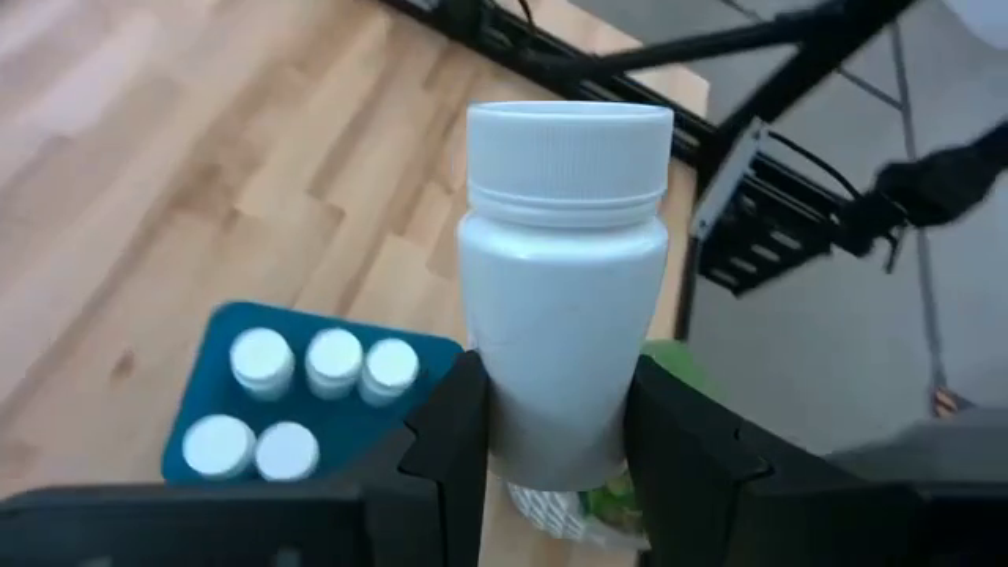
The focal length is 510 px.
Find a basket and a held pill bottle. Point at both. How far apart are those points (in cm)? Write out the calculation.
Basket: at (213, 355), depth: about 35.8 cm
Held pill bottle: at (566, 300), depth: about 8.0 cm
Difference in the image plane: about 22.2 cm
Depth difference = 35.8 - 8.0 = 27.8 cm
Total distance = sqrt(difference in the image plane^2 + depth difference^2) = sqrt(22.2^2 + 27.8^2) = 35.6 cm
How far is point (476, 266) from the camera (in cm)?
8.4
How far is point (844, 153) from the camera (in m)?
2.37
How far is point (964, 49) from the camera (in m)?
3.25
